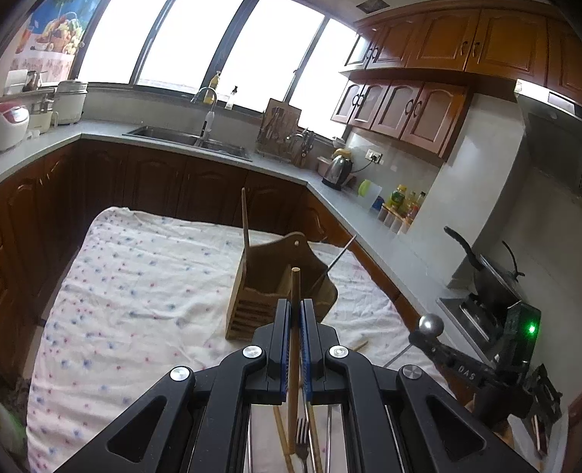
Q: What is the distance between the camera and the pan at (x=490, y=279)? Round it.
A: Looks like 54 centimeters.
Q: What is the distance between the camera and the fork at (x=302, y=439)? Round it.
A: Looks like 23 centimeters.
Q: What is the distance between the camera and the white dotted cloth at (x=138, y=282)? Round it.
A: Looks like 36 centimeters.
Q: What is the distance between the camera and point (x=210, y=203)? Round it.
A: Looks like 131 centimeters.
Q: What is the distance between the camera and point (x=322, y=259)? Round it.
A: Looks like 70 centimeters.
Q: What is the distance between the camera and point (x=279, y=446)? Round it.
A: Looks like 22 centimeters.
